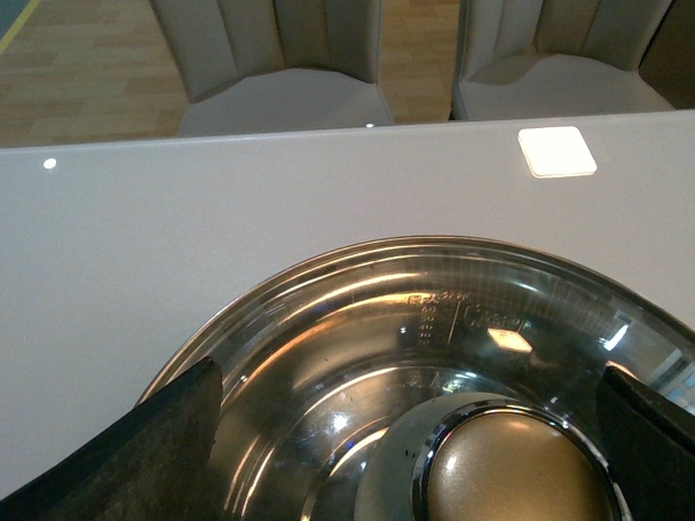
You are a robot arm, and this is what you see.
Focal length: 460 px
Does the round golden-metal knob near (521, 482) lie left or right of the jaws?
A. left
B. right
B
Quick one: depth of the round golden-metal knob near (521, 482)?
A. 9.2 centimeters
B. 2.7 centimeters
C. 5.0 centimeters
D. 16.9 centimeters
A
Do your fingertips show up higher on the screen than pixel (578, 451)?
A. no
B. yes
B
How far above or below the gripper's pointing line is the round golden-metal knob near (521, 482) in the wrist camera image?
1.2 centimeters down
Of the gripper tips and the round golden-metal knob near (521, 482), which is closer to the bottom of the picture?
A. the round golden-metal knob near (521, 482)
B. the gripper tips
A
